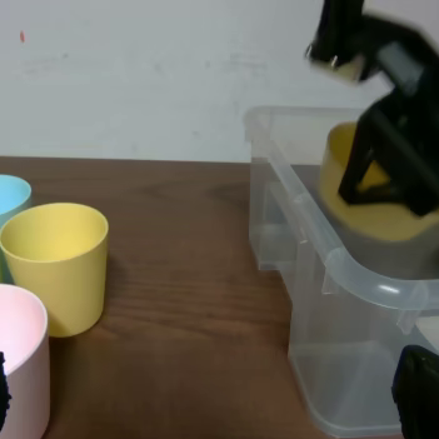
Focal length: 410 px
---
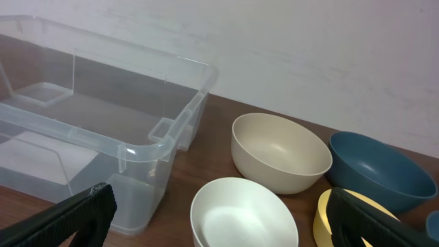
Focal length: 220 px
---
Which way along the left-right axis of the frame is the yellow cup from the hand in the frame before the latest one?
Left.
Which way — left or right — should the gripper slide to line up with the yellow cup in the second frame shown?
Right.
